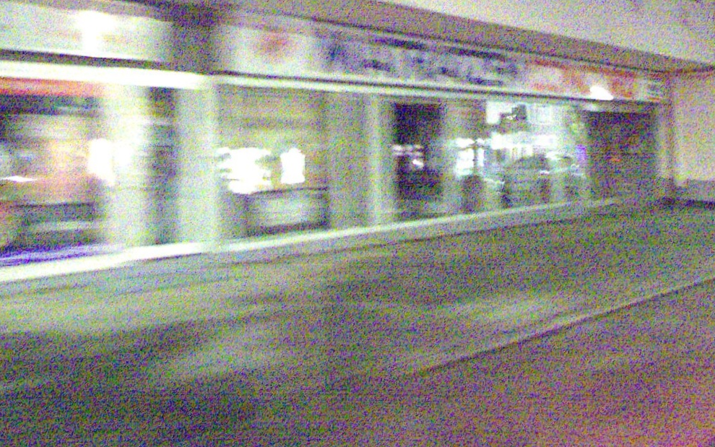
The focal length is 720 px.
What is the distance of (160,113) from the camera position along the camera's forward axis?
26.4ft

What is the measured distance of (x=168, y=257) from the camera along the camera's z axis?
8232 millimetres

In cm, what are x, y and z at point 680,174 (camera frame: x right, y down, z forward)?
(793, -123, 1865)

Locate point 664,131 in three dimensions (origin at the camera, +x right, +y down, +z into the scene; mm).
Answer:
(7662, -2269, 18829)

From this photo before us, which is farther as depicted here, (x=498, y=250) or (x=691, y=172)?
(x=691, y=172)

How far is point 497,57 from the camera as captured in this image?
42.3 feet

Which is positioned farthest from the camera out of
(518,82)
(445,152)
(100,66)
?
(518,82)

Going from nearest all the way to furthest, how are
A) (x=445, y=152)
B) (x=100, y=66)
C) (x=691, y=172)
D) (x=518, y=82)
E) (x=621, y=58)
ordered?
(x=100, y=66) → (x=445, y=152) → (x=518, y=82) → (x=621, y=58) → (x=691, y=172)

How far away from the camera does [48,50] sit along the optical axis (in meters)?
7.00

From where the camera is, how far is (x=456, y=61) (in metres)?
12.0

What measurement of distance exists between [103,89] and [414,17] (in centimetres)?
463

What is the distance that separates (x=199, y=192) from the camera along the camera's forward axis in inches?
334

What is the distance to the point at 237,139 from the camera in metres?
9.05

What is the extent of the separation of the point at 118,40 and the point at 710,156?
15.4 metres

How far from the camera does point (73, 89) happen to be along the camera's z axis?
7251mm

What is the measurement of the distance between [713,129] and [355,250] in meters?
12.0

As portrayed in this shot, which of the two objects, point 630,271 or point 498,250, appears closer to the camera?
point 630,271

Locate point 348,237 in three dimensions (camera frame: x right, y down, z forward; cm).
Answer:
(-15, 19, 1047)

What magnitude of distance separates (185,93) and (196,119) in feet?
1.36

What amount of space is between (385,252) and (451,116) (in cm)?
336

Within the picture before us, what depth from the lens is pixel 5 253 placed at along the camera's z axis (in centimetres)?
688

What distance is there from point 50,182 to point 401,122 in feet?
57.3

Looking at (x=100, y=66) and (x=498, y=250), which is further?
(x=498, y=250)
